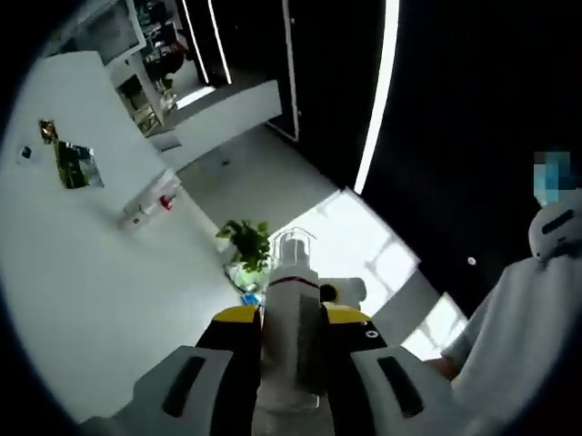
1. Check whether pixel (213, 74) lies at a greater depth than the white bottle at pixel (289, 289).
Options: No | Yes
Yes
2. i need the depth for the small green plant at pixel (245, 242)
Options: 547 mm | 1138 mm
1138 mm
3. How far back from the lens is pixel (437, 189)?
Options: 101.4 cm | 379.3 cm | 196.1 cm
196.1 cm
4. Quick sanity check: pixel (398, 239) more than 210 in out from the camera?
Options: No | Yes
No
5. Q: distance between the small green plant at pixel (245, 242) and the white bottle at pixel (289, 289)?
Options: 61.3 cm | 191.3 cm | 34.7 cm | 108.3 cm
108.3 cm
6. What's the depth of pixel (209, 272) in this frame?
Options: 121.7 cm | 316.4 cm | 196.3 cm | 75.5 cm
75.5 cm
